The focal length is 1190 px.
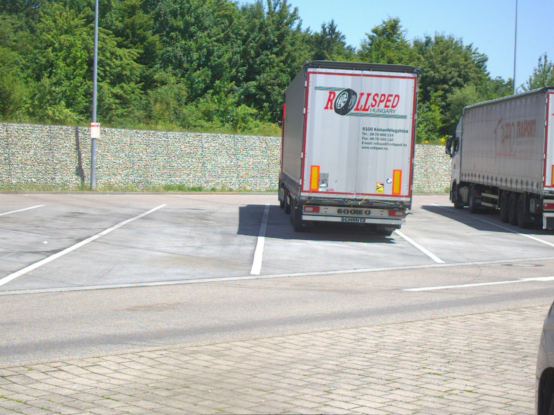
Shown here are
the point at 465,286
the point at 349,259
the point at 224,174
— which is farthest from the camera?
the point at 224,174

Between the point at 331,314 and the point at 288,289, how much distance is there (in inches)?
130

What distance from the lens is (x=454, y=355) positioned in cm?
957

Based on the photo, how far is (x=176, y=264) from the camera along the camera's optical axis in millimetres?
20024

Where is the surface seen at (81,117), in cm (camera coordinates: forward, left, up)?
(5003, 825, 377)

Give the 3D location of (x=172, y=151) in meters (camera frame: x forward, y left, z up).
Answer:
(51.57, 4.54, 2.41)

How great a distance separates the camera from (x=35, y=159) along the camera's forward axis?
46593 millimetres

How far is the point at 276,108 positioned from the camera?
59.0 meters

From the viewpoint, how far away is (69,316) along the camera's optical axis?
12.8 metres

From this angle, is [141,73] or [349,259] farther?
[141,73]

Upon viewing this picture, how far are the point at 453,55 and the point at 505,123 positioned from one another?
32.8 m

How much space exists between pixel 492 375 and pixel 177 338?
3369 millimetres

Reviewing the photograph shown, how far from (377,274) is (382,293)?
3571mm

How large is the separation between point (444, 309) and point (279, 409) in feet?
23.0

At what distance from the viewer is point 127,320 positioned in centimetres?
1250

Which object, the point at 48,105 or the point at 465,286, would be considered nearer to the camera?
the point at 465,286

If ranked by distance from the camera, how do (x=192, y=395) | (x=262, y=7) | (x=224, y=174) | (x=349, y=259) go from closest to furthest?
(x=192, y=395), (x=349, y=259), (x=224, y=174), (x=262, y=7)

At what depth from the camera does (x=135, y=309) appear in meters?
13.7

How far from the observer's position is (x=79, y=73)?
51.3 meters

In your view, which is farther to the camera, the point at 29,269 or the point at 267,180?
the point at 267,180

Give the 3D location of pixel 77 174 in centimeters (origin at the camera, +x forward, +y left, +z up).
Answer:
(4797, 806, 134)

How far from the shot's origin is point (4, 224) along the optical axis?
27065 mm

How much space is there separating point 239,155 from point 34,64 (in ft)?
32.6
